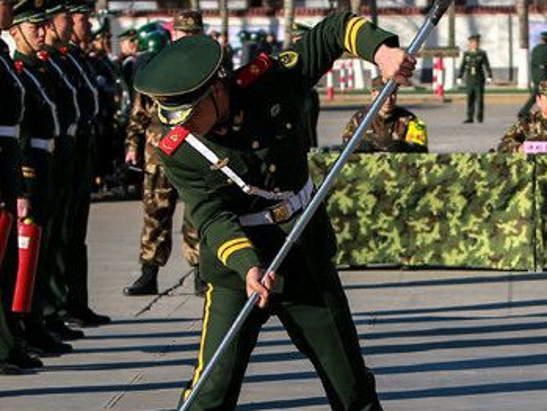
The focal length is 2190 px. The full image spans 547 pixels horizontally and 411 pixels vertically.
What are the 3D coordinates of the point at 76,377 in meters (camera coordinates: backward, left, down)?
(-11.97, 1.08, 0.94)

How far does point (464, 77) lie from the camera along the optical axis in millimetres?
41345

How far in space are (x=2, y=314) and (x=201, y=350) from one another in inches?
175

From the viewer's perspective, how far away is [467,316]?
14522 millimetres

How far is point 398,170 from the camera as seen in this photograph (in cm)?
1713

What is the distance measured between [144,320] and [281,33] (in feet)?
162

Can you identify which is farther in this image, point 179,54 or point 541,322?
point 541,322

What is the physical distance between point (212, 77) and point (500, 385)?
4.29m

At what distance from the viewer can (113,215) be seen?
22.8 m

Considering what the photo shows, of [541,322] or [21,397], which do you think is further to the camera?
[541,322]

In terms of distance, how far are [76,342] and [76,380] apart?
1589 mm

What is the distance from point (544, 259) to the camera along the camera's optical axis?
17.1 m

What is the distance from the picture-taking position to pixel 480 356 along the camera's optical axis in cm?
1260

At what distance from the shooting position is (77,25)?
1520 cm

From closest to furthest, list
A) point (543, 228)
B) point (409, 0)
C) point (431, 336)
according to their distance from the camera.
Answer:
point (431, 336) < point (543, 228) < point (409, 0)

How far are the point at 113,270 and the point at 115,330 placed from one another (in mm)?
3610

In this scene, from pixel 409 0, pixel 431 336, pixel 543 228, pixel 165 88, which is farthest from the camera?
pixel 409 0

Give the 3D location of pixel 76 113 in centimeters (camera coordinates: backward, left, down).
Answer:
(-1386, 125, -58)

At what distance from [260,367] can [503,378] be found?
4.49 ft

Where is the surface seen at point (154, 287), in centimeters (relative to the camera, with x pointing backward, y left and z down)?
(-1594, 87, 60)

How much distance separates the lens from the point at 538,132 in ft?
56.5

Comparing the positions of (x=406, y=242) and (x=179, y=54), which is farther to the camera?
(x=406, y=242)

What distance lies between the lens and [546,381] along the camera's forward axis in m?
11.6
